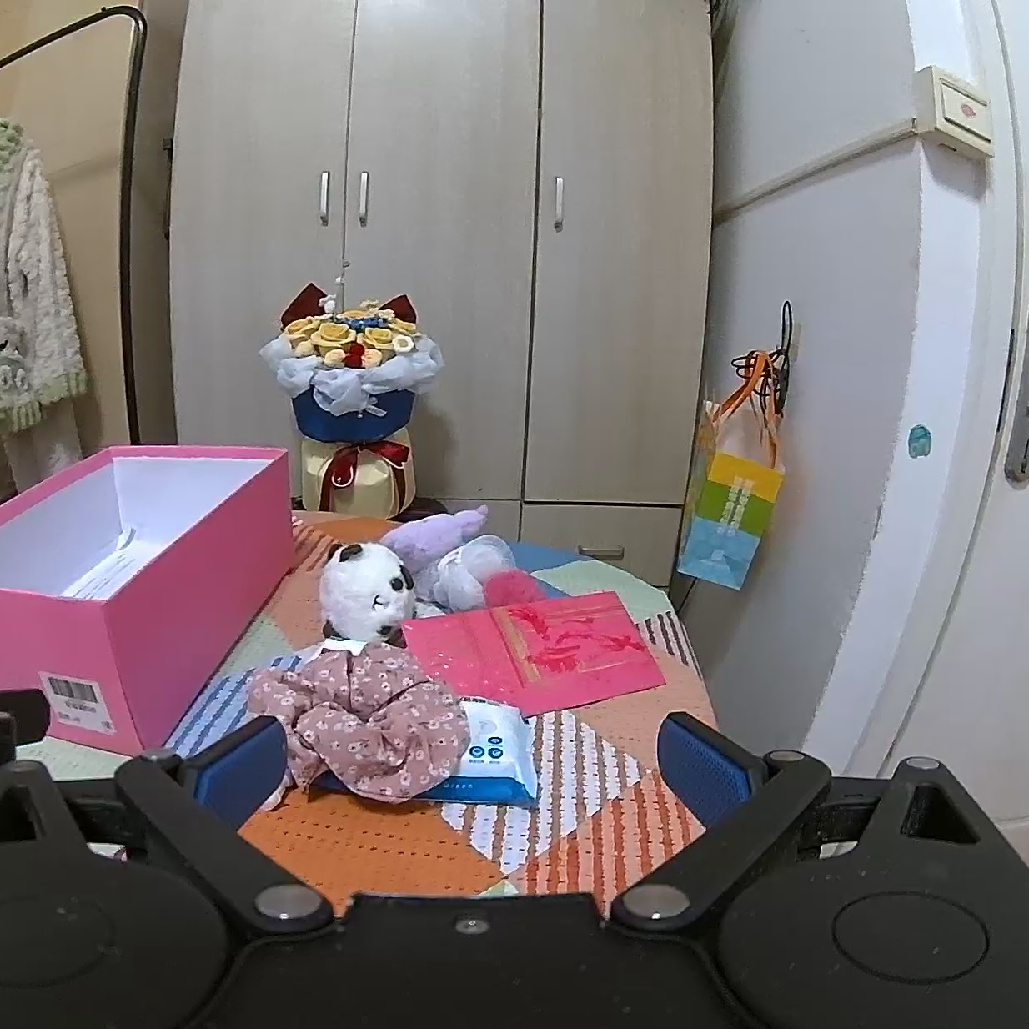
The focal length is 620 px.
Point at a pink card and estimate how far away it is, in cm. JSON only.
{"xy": [556, 653], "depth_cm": 43.6}
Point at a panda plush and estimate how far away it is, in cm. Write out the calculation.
Location: (366, 589)
Endpoints: (319, 587), (415, 598)
Size in the image = sqrt((415 - 319)**2 + (598 - 587)**2) = 97 px
Actual size ~ 6.9 cm
Depth = focal length * actual size / size in the image = 620 * 6.9 / 97 = 44.1 cm
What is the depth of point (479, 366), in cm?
113.7
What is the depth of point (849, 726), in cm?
70.2
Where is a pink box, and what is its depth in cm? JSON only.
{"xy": [102, 569], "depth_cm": 53.8}
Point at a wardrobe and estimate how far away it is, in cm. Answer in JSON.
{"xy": [505, 163], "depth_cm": 96.4}
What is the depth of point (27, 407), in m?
1.017
